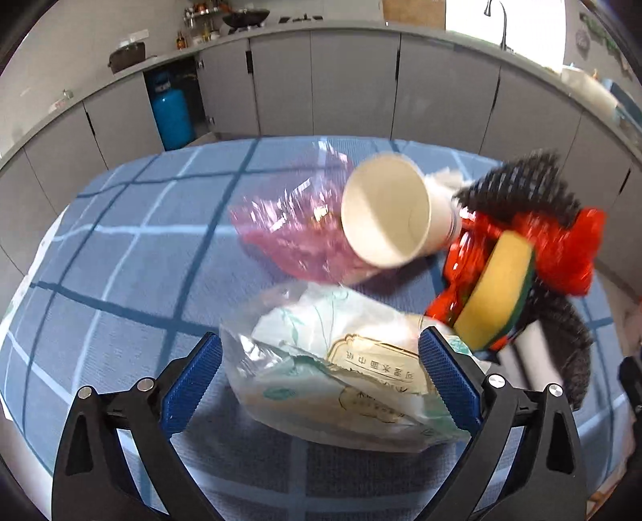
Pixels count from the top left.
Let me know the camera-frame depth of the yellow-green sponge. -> It's roughly 0.107 m from the lens.
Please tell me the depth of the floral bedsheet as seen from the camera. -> I can't tell, because I don't see any floral bedsheet.
